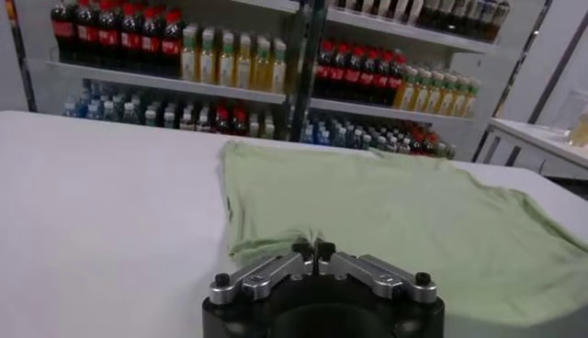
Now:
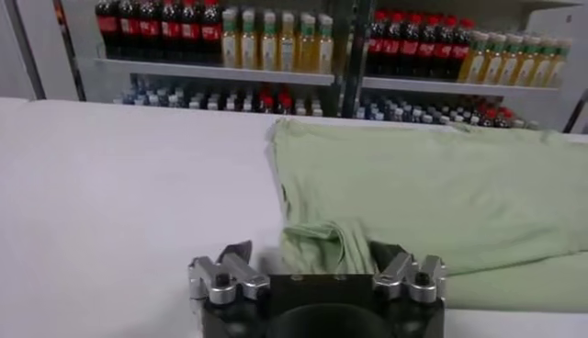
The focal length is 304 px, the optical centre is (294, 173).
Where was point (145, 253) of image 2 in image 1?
[119, 247]
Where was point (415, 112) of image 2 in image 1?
[357, 132]
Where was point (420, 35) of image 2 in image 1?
[361, 65]
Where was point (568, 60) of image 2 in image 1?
[477, 97]
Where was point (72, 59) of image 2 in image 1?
[22, 59]
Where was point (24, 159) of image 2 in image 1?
[2, 169]
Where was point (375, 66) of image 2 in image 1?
[322, 89]
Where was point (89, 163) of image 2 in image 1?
[64, 174]
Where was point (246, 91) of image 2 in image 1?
[203, 103]
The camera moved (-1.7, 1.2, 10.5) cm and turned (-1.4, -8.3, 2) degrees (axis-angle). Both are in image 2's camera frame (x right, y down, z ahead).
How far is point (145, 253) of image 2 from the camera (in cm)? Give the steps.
Match in image 1: (119, 247)
Lens distortion: small
Without the rotation = (119, 247) rotated by (1.4, 8.3, -2) degrees = (177, 239)
Parallax in x = 177 − 145 = 32 px
Pixels from centre = 177 − 294 = -117 px
Depth = (focal length × move right − pixels from centre × move ahead) / parallax = (304 × (-1.7) − (-117) × 10.5) / 32 = (-516.8 − (-1228.5)) / 32 = 711.7 / 32 = 22.2 cm
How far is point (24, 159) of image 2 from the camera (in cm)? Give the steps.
Match in image 1: (2, 169)
Lens distortion: small
Without the rotation = (2, 169) rotated by (1.4, 8.3, -2) degrees = (77, 171)
Parallax in x = 77 − 24 = 53 px
Pixels from centre = 77 − 294 = -217 px
Depth = (focal length × move right − pixels from centre × move ahead) / parallax = (304 × (-1.7) − (-217) × 10.5) / 53 = (-516.8 − (-2278.5)) / 53 = 1761.7 / 53 = 33.2 cm
